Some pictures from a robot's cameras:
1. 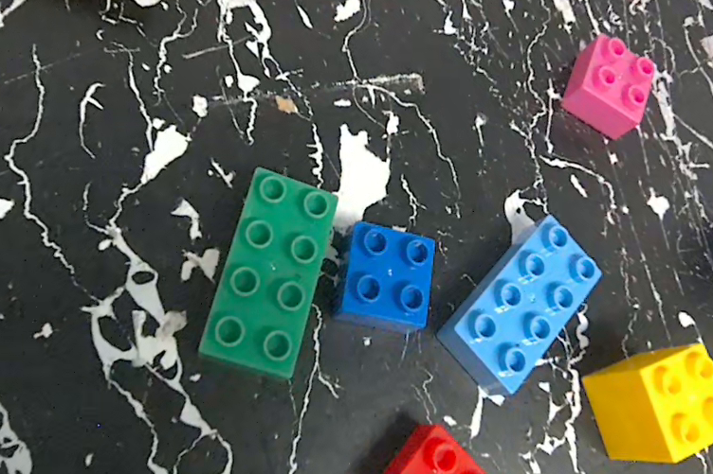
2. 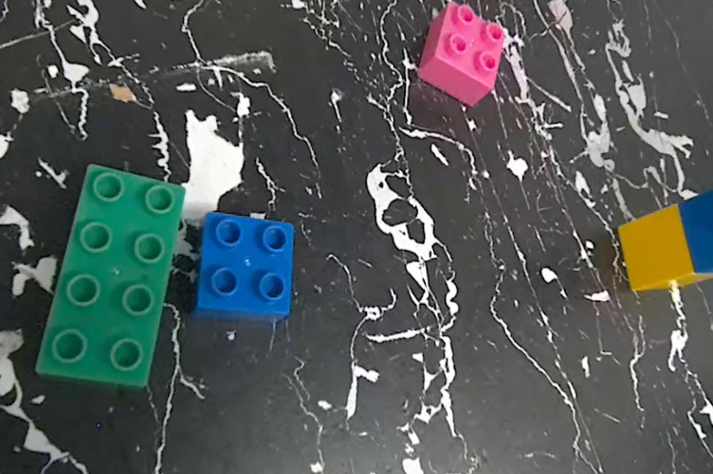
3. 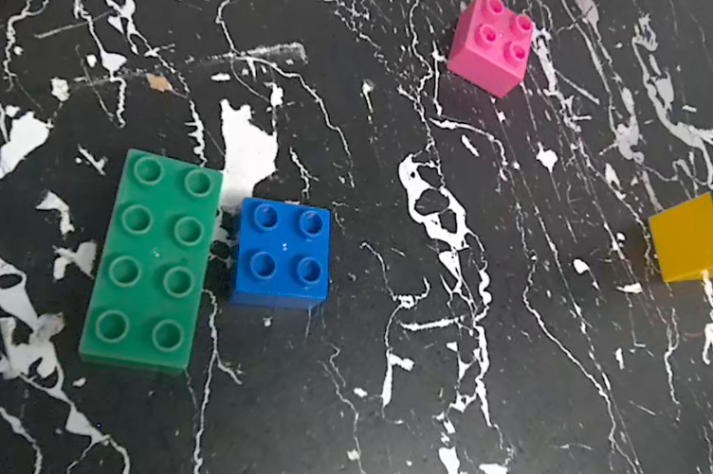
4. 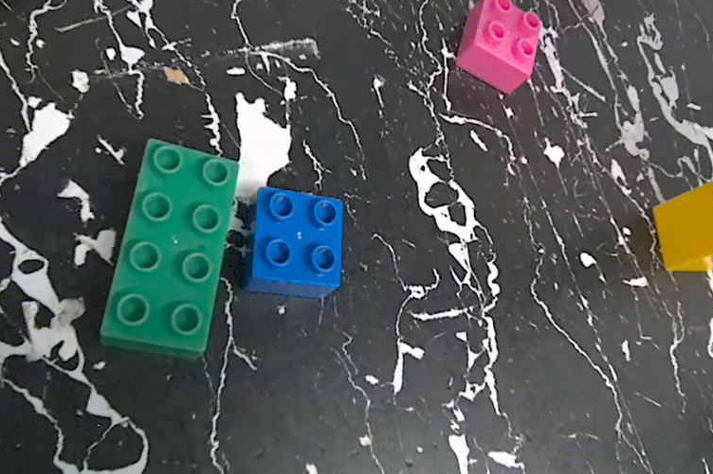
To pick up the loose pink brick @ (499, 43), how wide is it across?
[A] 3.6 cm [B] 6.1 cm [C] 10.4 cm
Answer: A
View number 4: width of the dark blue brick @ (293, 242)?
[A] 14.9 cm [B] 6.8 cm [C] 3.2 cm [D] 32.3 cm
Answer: C
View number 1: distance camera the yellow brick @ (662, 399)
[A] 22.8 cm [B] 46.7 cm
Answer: A
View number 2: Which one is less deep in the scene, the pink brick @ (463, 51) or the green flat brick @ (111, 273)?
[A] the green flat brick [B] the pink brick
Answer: A
